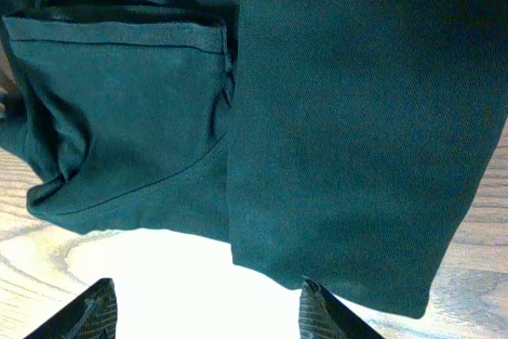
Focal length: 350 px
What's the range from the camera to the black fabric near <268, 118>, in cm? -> 19 cm, roughly.
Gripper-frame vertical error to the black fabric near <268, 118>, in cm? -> You need 2 cm up.
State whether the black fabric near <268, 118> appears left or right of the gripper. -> I'd say right.
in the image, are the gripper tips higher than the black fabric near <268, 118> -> No.
